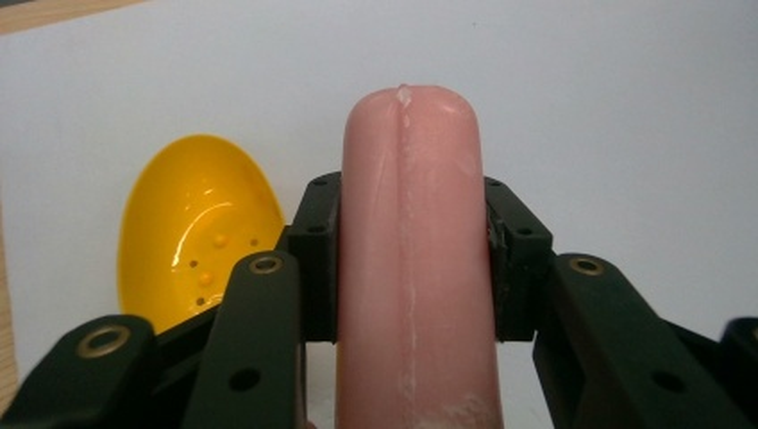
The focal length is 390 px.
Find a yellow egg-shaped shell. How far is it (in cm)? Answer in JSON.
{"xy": [192, 236], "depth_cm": 20.0}
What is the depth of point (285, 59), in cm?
29.6
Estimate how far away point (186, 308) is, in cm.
18.7
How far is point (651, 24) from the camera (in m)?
0.344
